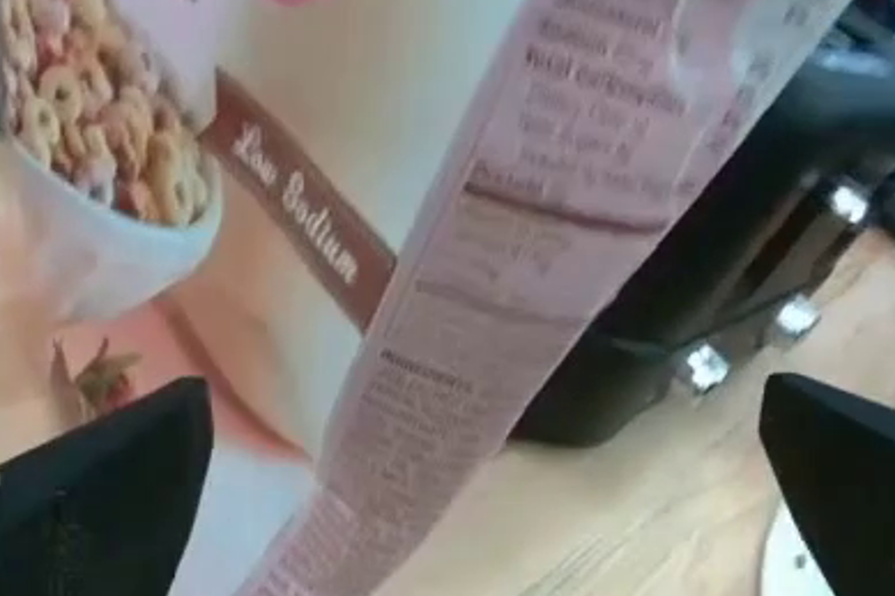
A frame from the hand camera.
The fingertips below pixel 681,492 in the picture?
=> No.
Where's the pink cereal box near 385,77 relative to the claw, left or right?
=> Confirmed: left.
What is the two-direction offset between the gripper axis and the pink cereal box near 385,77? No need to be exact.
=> You'd move 0.02 meters left and 0.05 meters up.
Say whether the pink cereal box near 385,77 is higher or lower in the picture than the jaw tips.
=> The pink cereal box near 385,77 is higher in the picture.
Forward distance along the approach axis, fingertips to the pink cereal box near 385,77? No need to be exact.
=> 0.02 meters.
